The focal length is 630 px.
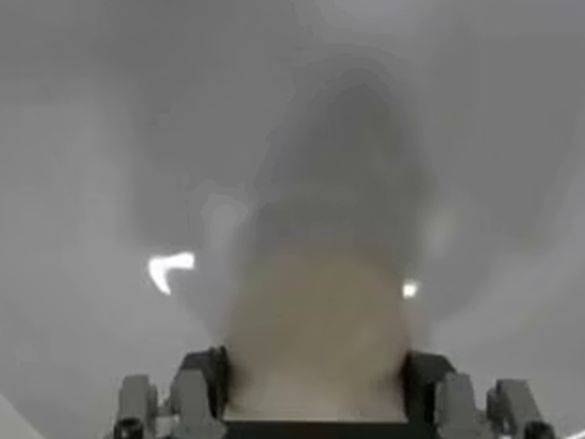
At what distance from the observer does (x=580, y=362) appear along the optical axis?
246 mm

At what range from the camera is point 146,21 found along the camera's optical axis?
224 mm

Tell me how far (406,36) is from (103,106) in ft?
0.371

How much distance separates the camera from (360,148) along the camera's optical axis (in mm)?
235

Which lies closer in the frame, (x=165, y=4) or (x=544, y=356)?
(x=165, y=4)

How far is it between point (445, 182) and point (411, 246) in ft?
0.090

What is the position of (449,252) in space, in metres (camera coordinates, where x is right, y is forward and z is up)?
(0.060, 0.241, -0.013)

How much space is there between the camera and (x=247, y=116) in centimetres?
23.2

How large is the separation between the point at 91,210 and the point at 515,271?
6.37 inches

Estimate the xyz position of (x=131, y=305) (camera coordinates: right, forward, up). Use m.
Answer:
(-0.061, 0.235, -0.032)

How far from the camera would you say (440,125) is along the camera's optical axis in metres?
0.235

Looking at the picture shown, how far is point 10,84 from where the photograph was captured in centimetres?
21.8

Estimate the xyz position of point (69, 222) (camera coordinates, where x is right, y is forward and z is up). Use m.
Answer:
(-0.082, 0.228, -0.001)

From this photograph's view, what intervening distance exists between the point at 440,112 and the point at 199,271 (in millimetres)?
108

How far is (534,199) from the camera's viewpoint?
23.9 centimetres

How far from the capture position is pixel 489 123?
235 mm

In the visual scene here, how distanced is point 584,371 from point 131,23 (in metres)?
0.216

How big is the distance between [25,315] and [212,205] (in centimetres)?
7.9

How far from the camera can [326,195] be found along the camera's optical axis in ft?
0.776
